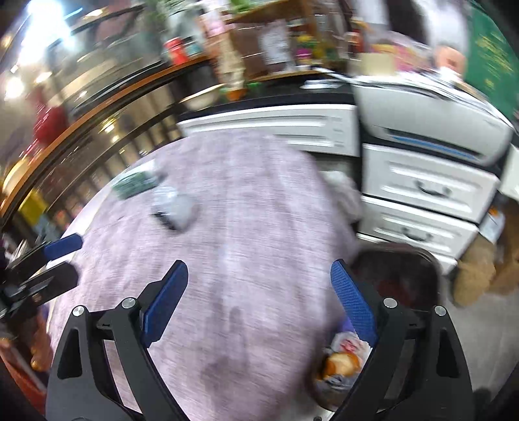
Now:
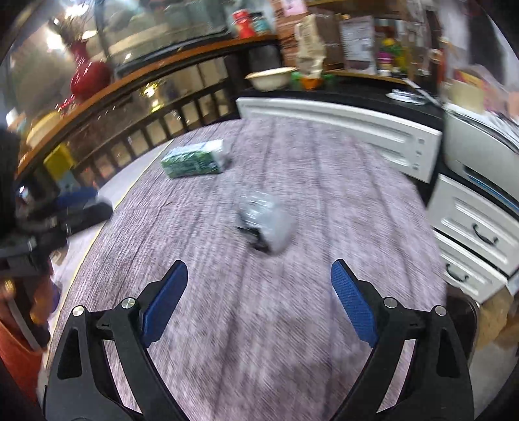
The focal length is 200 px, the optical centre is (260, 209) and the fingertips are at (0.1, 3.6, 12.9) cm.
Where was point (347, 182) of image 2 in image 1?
[245, 168]
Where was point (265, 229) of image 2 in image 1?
[167, 212]
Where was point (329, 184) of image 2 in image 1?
[230, 174]
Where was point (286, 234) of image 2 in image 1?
[186, 214]
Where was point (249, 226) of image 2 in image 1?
[155, 213]
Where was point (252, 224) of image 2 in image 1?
[156, 211]
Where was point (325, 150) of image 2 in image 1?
[235, 149]
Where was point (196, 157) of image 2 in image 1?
[136, 177]
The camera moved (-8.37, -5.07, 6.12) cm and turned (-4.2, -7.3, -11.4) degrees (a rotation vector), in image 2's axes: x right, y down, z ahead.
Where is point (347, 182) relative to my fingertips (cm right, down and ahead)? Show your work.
Match in image 1: (245, 168)
Lens distortion: too large to triangulate
Depth by eye ≈ 24.4 cm
Right of the camera ≈ 11.4 cm
Down from the camera ≈ -3.6 cm
From the fingertips = (right, down, depth) − fingertips = (11.4, -3.6, 24.4) − (0.1, 3.6, 12.9) = (11.3, -7.2, 11.5) cm
Between the fingers? no
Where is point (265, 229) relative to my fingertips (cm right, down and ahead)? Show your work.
Match in image 1: (167, 212)
Lens distortion: too large to triangulate
Depth by eye ≈ 17.5 cm
Right of the camera = (x − centre x) × depth / focal length = (265 − 260) × 17.5 / 200 = 0.4 cm
Down from the camera = (y − centre y) × depth / focal length = (229 − 209) × 17.5 / 200 = 1.8 cm
From the fingertips = (right, down, depth) − fingertips = (0.4, 1.8, 17.5) − (0.1, 3.6, 12.9) = (0.3, -1.8, 4.6) cm
Between the fingers? no
